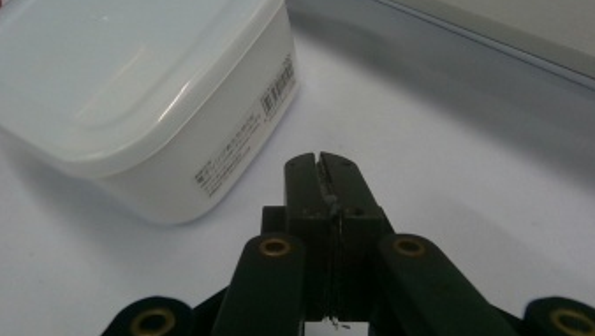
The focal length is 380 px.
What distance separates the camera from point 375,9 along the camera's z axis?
8.26 inches

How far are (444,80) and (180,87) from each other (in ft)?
0.40

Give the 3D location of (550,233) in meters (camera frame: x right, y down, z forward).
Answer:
(0.088, 0.023, 0.136)

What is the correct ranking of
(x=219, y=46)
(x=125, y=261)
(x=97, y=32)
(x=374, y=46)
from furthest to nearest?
(x=374, y=46) > (x=125, y=261) > (x=97, y=32) > (x=219, y=46)

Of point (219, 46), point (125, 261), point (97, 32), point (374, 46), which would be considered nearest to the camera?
point (219, 46)

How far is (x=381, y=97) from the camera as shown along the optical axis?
18.0 cm

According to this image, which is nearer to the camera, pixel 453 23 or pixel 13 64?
pixel 13 64

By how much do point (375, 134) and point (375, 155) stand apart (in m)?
0.01

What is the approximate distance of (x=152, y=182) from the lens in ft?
0.43

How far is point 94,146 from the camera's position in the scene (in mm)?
112

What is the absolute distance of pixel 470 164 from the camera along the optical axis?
0.507 ft

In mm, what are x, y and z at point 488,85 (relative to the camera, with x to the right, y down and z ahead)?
(84, -37, 171)

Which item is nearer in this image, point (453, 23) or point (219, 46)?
point (219, 46)

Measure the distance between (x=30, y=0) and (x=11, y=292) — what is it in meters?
0.13

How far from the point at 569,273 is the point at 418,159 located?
0.06 m

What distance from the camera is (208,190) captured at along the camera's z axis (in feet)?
0.51

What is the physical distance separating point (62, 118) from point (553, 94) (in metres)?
0.19

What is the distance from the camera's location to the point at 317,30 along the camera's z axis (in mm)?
211

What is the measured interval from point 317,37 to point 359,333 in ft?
0.49

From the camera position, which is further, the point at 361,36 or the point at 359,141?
the point at 361,36

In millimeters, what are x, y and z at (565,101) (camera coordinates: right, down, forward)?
(110, -28, 160)

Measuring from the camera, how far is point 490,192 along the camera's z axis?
14.7 cm

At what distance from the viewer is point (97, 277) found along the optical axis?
16.2cm
